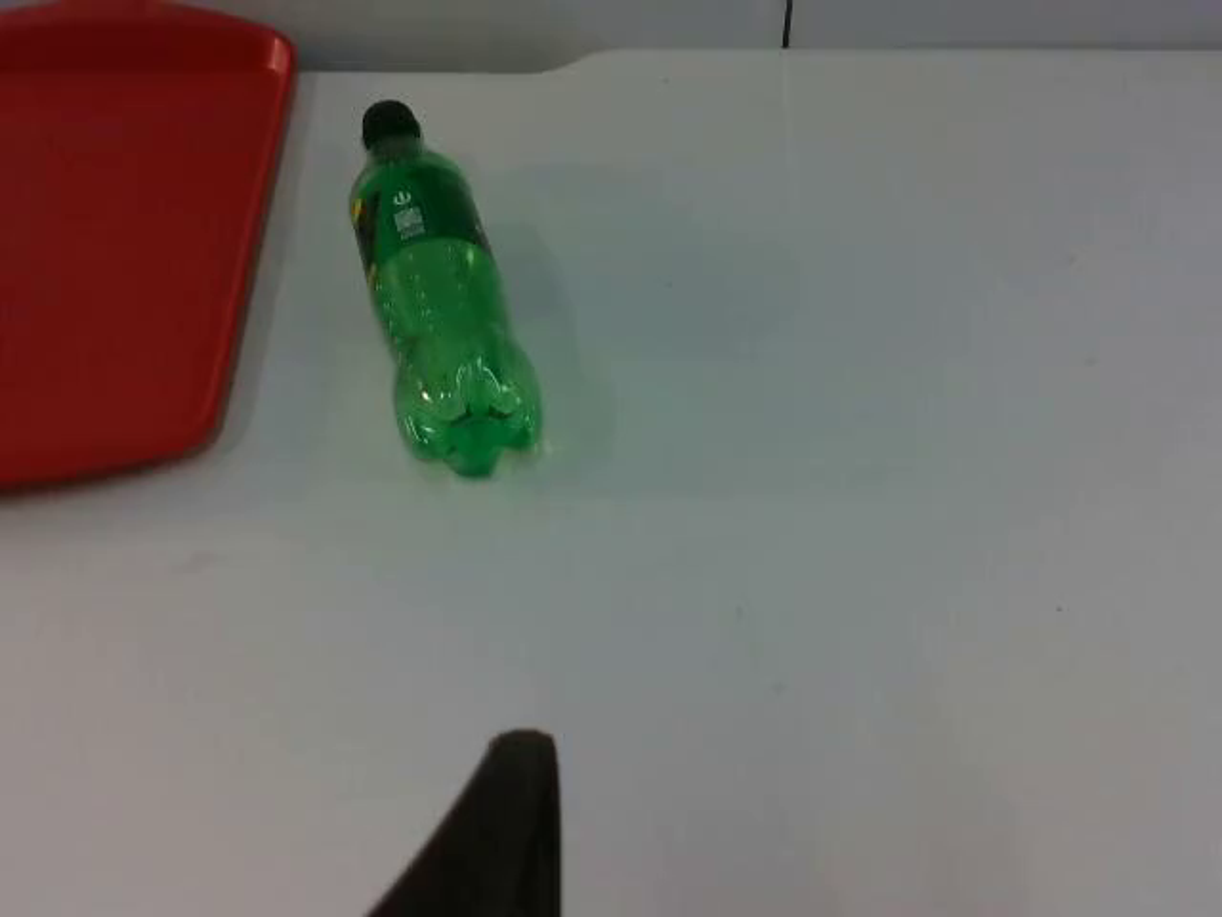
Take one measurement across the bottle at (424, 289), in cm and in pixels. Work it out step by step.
Real size ≈ 5.6 cm
Endpoints: (374, 301), (497, 273)
Size in the image = √((497 - 374)² + (301 - 273)²) = 126 px
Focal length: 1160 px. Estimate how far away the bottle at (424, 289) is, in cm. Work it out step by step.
Depth = focal length · real size / size in the image = 1160 · 5.6 / 126 = 51.6 cm
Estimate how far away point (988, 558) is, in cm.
47.5
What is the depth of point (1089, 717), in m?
0.428
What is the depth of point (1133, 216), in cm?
61.4
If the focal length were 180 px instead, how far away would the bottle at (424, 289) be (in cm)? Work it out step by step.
Depth = focal length · real size / size in the image = 180 · 5.6 / 126 = 8.0 cm
